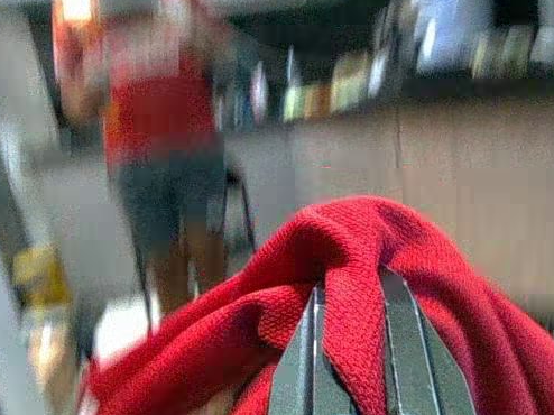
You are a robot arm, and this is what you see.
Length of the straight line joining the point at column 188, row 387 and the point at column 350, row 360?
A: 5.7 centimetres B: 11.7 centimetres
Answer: A
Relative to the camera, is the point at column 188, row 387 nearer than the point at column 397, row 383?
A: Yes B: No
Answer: B
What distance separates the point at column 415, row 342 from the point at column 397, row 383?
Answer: 0.9 centimetres
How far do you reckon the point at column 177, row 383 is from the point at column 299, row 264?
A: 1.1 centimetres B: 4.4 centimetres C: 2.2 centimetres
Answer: B
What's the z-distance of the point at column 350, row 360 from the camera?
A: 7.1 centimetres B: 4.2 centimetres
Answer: A
